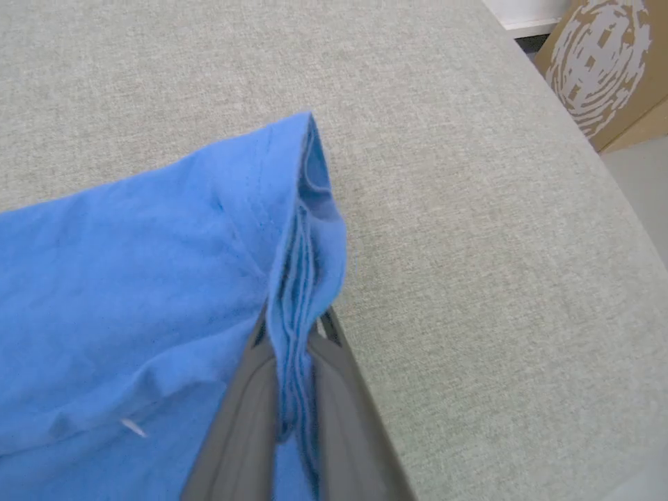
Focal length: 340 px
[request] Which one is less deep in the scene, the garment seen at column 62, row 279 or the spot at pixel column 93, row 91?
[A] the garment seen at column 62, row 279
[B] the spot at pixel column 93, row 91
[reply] [A] the garment seen at column 62, row 279
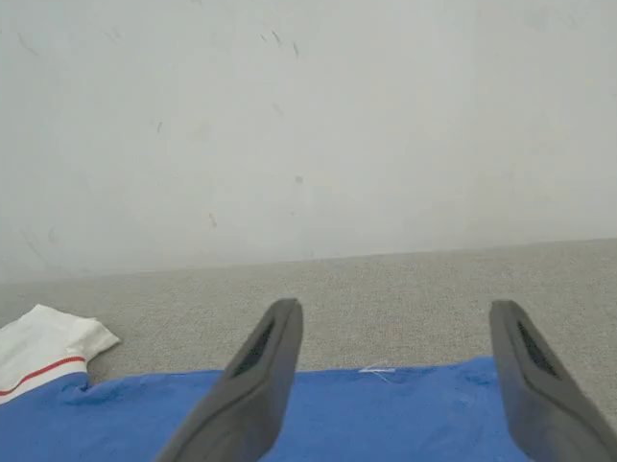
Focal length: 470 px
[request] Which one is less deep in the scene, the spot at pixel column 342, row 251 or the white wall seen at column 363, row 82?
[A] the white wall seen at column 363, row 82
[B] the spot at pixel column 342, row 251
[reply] [A] the white wall seen at column 363, row 82
